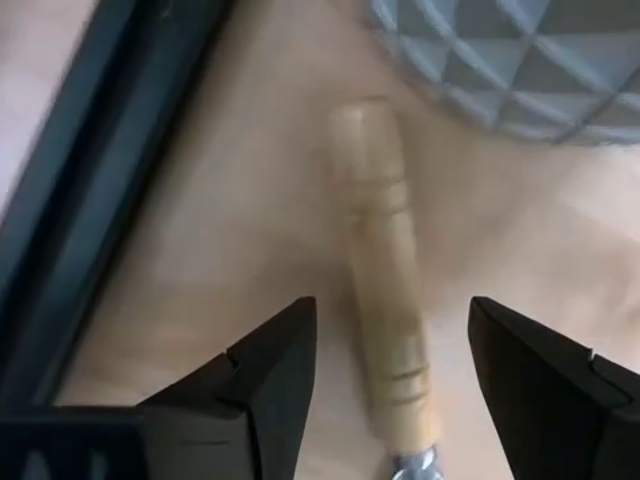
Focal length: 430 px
For the log: distance between the pale wooden handle seen at <383, 307> and pixel <298, 190>, in cm? Leave out the unit. 4.2
Please report the distance between the lens and the pale wooden handle seen at <383, 307>. [cm] Leave out the unit. 12.6
I need the actual distance from pixel <306, 155> to pixel <538, 87>, not the on-screen one. [cm] Leave out the unit. 6.3
Estimate how far from the lens pixel <298, 190> is. [cm] Leave out the unit. 12.6
Could you estimate how far pixel <387, 426> is from the camera, in cm? Leave out the unit. 13.2
How far back from the lens is pixel <48, 276>, in cm? Leave out the unit. 10.5
